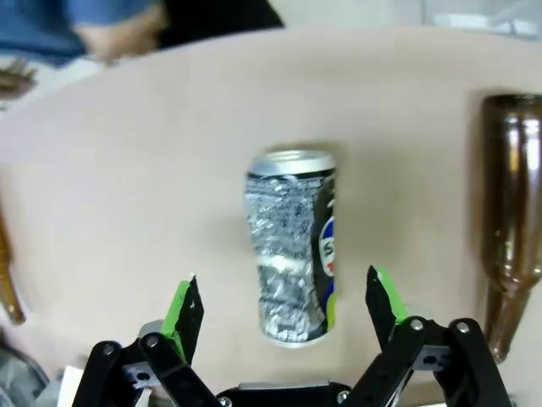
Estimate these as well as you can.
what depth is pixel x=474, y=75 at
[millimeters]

About 141 millimeters.

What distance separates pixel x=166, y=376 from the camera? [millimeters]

About 77 millimeters.

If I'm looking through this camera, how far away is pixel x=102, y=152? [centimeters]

About 22.7 centimeters.

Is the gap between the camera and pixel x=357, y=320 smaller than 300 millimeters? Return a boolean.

True

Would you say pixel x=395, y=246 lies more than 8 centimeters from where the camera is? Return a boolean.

True

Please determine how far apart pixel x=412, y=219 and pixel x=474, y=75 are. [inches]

About 3.9 inches.

